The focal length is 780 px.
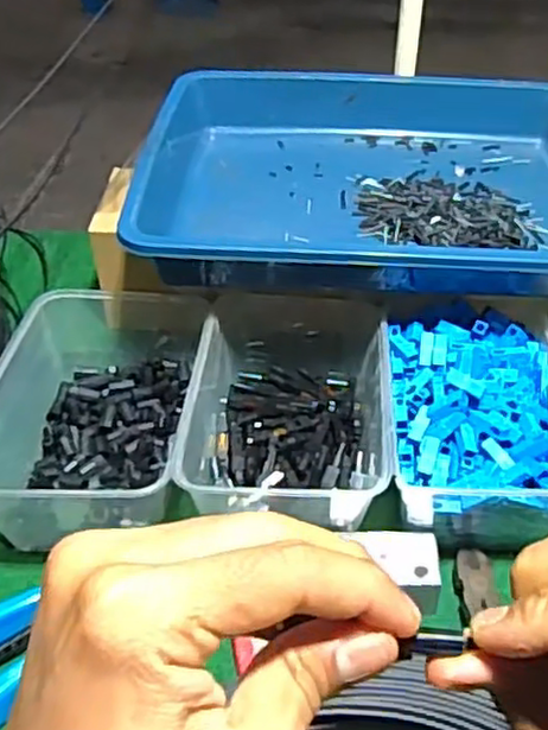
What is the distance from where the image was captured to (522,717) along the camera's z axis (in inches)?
9.05

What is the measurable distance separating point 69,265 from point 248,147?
186mm

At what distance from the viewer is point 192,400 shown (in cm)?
47.9

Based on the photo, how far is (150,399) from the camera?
560 millimetres

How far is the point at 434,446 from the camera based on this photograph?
18.13 inches

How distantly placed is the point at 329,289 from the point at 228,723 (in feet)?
1.231

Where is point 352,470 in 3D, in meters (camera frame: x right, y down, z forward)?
(0.051, 0.064, 0.485)

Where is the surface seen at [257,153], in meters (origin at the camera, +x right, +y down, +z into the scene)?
(-0.012, -0.181, 0.654)

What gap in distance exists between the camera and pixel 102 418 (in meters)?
0.550

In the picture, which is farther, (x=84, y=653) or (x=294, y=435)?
(x=294, y=435)

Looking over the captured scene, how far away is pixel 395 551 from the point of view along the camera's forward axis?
44.3cm

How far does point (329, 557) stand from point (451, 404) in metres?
0.277

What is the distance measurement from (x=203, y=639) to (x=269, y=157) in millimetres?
516

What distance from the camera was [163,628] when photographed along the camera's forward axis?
7.46 inches

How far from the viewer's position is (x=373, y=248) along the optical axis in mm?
548

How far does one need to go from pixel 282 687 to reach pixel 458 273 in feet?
1.239

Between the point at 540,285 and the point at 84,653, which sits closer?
the point at 84,653

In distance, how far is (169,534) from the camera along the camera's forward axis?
21.3 centimetres

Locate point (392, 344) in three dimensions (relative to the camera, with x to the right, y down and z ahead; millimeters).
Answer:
(80, -15, 511)

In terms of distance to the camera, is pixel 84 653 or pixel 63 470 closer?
pixel 84 653

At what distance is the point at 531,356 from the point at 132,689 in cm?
38.7
